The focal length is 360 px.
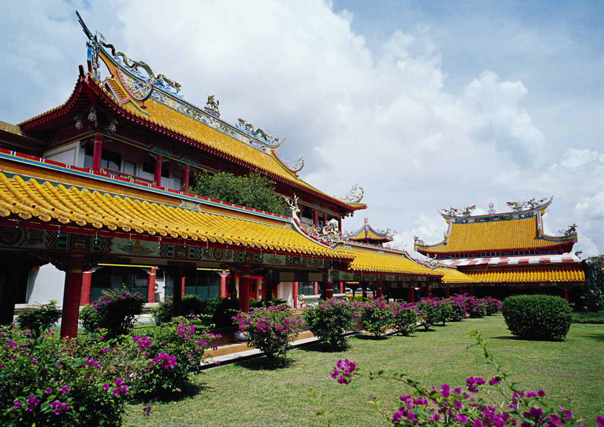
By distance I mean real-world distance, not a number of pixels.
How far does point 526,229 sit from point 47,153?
36061 mm

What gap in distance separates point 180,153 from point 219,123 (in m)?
6.40

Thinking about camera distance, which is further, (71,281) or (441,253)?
(441,253)

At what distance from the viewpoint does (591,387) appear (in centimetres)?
667

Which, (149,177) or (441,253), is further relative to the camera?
(441,253)

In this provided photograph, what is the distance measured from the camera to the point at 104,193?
7.73 m

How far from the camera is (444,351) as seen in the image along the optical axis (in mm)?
10375

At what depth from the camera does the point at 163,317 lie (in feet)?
41.9

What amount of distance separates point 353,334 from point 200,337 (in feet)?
28.5

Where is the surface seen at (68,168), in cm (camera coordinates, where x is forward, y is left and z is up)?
(722, 473, 92)

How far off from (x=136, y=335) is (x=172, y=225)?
245cm

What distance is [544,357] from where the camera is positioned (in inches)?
375

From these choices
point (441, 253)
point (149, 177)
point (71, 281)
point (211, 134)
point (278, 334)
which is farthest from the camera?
point (441, 253)

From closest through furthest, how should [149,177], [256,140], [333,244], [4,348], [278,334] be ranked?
[4,348]
[278,334]
[333,244]
[149,177]
[256,140]

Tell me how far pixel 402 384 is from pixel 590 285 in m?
19.0

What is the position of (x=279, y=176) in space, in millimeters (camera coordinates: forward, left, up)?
(20891, 1343, 2184)

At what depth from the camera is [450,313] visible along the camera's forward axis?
18047mm

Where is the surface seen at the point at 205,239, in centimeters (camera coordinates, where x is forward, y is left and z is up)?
(719, 194, -52)

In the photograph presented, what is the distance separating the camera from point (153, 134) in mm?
15492

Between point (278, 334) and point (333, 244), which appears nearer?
point (278, 334)

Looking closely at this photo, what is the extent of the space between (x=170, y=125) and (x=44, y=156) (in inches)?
210

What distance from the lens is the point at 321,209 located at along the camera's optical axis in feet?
89.8

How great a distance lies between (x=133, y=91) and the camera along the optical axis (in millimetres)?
16688
